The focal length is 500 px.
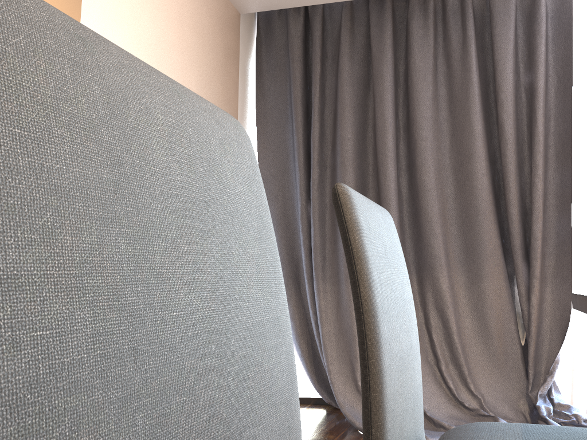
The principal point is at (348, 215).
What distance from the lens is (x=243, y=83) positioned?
325 centimetres

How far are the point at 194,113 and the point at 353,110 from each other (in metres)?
2.86

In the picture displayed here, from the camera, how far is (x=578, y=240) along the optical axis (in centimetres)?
305

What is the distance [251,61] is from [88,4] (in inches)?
61.3

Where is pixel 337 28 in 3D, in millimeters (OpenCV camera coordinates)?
(-73, -1252, 3392)

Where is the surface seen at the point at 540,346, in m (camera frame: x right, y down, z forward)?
(1.10, 0.76, 2.90)

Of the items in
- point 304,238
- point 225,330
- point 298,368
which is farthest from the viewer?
point 298,368

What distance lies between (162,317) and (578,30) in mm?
3577

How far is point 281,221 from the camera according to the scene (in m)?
3.34

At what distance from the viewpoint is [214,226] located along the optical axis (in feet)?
1.28

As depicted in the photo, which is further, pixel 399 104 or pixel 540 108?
pixel 399 104

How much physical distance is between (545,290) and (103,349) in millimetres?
3008

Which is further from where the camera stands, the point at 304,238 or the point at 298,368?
the point at 298,368

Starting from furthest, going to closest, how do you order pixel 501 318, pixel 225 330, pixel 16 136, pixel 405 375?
pixel 501 318 → pixel 405 375 → pixel 225 330 → pixel 16 136

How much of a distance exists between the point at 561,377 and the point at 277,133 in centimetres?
234

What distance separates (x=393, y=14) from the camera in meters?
3.31

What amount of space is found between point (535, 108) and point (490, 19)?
2.09 ft

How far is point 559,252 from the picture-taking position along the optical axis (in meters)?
2.95

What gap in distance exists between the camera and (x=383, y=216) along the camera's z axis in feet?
3.47

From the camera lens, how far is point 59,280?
243 mm

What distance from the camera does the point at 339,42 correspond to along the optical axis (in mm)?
3303

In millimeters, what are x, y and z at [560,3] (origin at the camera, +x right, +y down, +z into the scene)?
(1300, -1298, 3089)

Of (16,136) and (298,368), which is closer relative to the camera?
(16,136)
